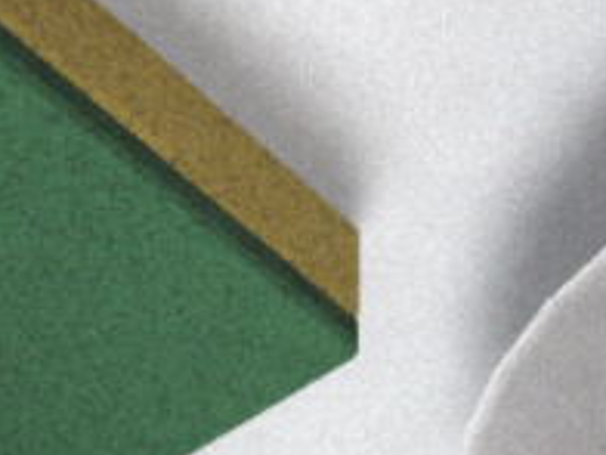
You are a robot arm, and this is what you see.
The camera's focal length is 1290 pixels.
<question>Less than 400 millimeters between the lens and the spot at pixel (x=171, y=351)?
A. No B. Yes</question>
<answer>B. Yes</answer>
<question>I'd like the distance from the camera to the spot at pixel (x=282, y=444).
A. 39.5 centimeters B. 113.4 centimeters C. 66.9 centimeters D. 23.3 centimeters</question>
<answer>D. 23.3 centimeters</answer>
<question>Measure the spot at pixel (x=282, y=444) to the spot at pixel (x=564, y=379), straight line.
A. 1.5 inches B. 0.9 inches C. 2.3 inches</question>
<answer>C. 2.3 inches</answer>
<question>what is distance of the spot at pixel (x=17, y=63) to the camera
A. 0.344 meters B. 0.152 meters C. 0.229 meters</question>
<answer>B. 0.152 meters</answer>
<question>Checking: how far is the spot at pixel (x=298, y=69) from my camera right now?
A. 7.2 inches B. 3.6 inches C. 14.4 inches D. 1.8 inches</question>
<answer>A. 7.2 inches</answer>
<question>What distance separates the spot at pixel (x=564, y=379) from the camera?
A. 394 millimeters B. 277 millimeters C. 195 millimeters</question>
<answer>C. 195 millimeters</answer>
